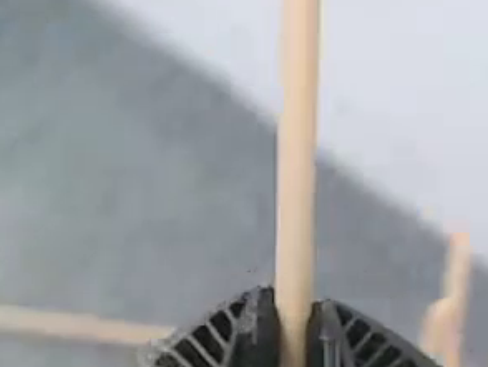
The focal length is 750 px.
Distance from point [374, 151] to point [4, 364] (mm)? approximately 264 millimeters
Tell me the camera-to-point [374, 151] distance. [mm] approximately 510 millimeters
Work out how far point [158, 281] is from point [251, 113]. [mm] approximately 152 millimeters
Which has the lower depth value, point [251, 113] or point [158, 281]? point [158, 281]
